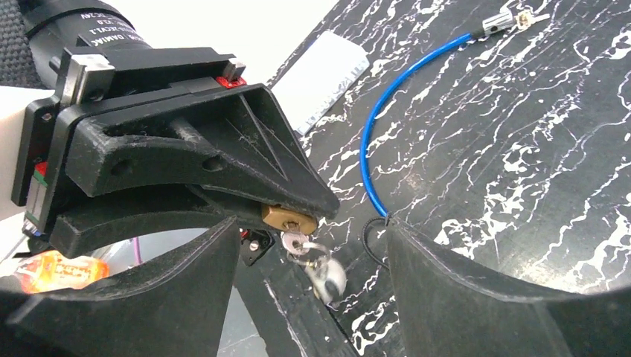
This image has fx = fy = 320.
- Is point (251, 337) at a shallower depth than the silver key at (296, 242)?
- no
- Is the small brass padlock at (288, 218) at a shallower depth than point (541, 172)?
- yes
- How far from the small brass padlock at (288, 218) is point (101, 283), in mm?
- Estimated: 99 mm.
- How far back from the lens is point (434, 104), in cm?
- Estimated at 52.0 cm.
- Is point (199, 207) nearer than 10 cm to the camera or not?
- no
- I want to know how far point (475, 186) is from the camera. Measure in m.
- It's 0.433 m away.
